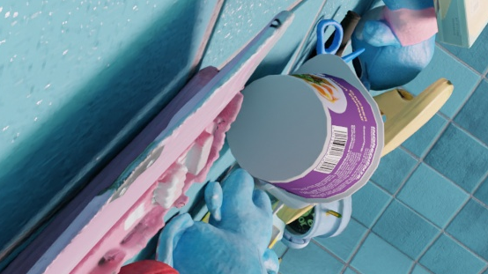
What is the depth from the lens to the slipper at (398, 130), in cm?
96.5
